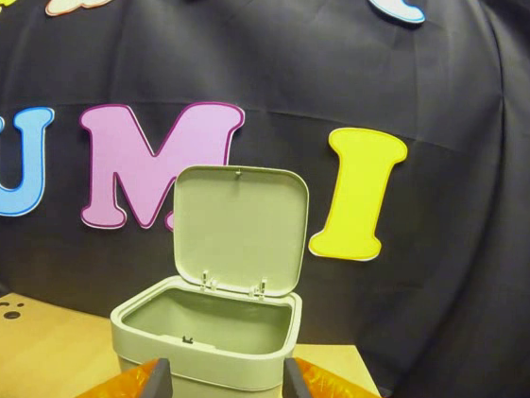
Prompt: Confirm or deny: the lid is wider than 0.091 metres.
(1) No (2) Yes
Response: 2

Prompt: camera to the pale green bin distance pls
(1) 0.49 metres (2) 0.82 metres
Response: 1

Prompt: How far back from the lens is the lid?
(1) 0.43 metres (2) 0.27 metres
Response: 1

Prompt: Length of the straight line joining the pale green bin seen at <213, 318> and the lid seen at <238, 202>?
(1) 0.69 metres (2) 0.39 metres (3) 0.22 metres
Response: 3

